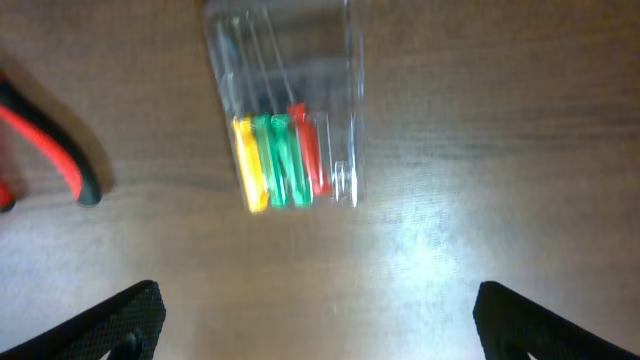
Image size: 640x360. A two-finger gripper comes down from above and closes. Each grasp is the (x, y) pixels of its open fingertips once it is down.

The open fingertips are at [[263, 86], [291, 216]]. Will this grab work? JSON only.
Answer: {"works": true}

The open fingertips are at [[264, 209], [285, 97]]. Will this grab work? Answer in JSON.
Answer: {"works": true}

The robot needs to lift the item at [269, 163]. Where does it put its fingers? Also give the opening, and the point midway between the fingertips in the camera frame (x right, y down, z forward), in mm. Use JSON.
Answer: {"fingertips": [[260, 94], [295, 210]], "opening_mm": 75, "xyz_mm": [-22, -12, 191]}

